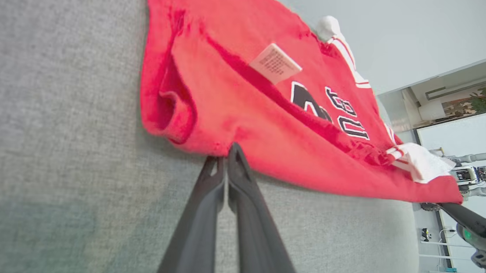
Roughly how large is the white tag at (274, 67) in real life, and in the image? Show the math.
True span ≈ 2.4 cm
Endpoints: (265, 77), (286, 54)
Span in the image = √((286 − 265)² + (77 − 54)²) = 31 px
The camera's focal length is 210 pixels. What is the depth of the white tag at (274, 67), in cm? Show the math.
Distance from the camera = focal length × true span ÷ span in the image = 210 × 2.4 ÷ 31 = 16.3 cm
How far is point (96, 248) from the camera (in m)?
0.091
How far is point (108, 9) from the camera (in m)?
0.116
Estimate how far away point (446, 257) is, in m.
2.127
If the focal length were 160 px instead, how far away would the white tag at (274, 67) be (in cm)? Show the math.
Distance from the camera = focal length × true span ÷ span in the image = 160 × 2.4 ÷ 31 = 12.4 cm
